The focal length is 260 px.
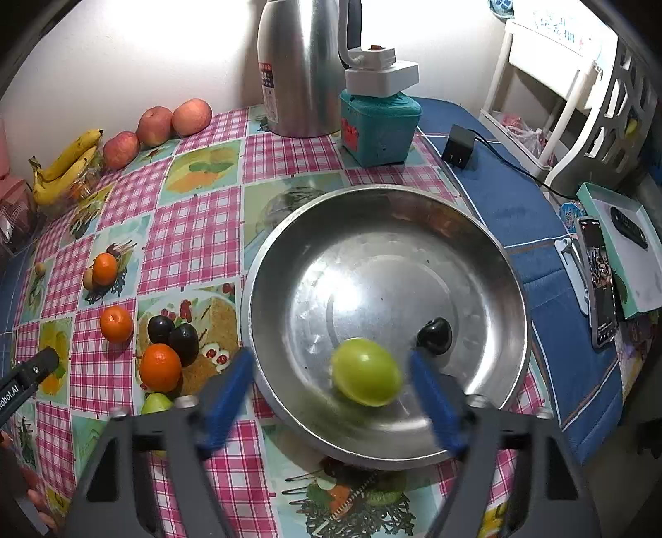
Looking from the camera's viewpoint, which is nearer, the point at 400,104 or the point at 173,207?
the point at 400,104

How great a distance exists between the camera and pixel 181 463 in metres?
0.04

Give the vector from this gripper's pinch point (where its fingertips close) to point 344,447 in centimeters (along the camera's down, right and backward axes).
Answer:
(6.4, 0.8, -0.4)

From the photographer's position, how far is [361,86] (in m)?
0.20

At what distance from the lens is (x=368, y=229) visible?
0.24 metres

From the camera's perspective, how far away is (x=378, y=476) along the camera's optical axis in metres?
0.14

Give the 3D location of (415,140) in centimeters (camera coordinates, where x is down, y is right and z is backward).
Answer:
(-21.6, 12.8, -32.3)

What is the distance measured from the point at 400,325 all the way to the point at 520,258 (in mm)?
177

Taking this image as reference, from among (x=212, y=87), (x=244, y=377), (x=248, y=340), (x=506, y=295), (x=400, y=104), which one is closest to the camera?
(x=244, y=377)

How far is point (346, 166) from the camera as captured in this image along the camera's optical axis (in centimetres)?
28.7

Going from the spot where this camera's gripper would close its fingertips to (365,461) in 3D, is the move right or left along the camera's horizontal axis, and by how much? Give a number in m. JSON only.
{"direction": "right", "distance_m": 0.020}

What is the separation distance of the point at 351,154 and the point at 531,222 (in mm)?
263

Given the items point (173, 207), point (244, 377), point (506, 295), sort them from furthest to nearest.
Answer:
point (173, 207) > point (506, 295) > point (244, 377)

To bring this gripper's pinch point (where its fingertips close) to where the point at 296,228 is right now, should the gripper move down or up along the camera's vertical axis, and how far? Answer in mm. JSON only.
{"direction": "up", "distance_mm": 83}

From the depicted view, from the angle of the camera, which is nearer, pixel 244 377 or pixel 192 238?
pixel 244 377

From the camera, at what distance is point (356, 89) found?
20.6cm

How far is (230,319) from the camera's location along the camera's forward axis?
0.20 meters

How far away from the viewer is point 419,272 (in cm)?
22.2

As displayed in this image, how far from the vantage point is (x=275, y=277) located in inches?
7.80

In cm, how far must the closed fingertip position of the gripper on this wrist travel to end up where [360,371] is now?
3.3

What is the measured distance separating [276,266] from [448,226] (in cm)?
16.3

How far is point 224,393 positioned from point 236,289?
0.15 m

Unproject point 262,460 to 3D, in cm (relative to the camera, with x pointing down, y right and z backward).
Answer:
(13.0, -5.0, -15.0)

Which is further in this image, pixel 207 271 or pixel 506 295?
pixel 207 271

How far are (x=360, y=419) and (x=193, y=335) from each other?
14.5 centimetres

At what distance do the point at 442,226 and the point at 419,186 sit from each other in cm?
7.9

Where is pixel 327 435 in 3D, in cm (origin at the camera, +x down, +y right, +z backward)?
(9.5, -0.1, -14.0)
